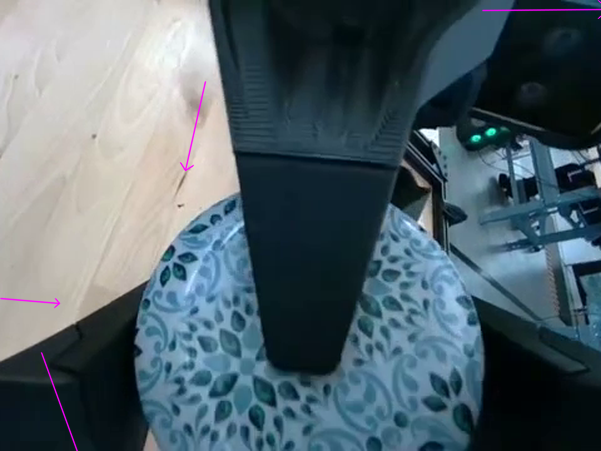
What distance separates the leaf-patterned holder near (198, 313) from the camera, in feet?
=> Roughly 0.2 ft.
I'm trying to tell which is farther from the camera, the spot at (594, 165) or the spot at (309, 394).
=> The spot at (594, 165), by depth.
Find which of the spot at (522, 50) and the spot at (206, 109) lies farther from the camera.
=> the spot at (206, 109)
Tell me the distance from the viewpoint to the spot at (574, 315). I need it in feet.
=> It's roughly 12.4 ft from the lens.
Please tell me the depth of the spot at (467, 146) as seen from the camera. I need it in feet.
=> That's 12.0 ft.
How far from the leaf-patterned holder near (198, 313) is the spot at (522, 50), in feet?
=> Around 0.4 ft, point to point.
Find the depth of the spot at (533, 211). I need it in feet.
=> 11.0 ft from the camera.
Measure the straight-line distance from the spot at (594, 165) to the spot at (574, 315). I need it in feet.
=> About 4.8 ft.
